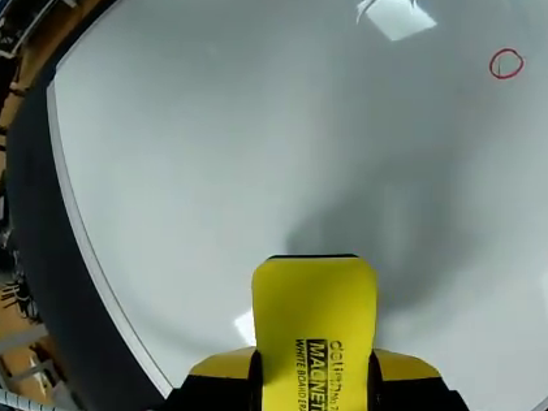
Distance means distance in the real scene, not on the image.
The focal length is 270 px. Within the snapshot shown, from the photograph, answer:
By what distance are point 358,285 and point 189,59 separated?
0.191 metres

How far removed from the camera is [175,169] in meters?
0.173

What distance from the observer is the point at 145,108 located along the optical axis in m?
0.184

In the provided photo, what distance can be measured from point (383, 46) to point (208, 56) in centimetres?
12.0

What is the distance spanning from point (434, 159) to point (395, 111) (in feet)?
0.119

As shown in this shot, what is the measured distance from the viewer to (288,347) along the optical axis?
0.293 feet

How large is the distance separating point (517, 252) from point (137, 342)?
277 mm

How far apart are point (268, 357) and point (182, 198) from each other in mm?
114

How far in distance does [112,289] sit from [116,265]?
20 mm

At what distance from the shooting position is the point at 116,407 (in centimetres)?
18.2

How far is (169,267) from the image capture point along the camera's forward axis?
0.170m

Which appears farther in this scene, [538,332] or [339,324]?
[538,332]

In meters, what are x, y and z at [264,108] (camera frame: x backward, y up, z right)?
(-0.162, 0.059, -0.007)

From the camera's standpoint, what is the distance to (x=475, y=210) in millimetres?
128

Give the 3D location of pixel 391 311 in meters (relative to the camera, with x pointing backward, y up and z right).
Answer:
(-0.136, -0.060, 0.065)

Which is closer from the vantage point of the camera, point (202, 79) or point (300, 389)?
point (300, 389)

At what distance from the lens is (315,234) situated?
0.149 meters

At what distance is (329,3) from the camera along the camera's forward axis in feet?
0.519

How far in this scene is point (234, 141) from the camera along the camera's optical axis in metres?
0.164

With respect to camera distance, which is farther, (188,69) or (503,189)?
(188,69)

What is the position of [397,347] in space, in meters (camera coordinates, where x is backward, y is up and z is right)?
(-0.133, -0.084, 0.071)
